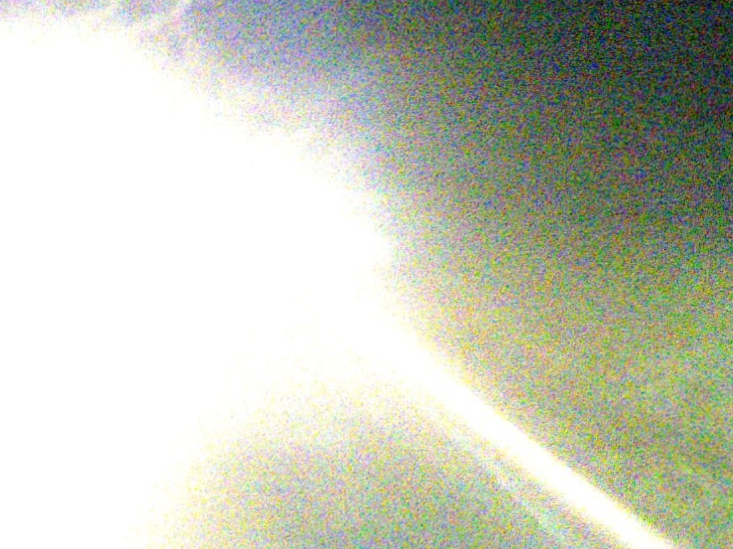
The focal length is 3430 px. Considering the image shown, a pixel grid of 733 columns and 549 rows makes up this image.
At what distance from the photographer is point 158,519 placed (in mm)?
15967

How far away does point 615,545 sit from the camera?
1534 cm

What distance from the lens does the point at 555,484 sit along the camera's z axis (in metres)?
18.0

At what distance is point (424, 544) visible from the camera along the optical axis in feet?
49.7

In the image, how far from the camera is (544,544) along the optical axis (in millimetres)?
15188

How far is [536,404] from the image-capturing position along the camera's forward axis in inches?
914

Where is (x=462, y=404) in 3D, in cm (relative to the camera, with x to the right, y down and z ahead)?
(71, 96, 2550)

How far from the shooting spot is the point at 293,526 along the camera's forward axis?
1565 cm

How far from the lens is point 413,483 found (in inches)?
713

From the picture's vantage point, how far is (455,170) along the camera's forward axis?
232ft
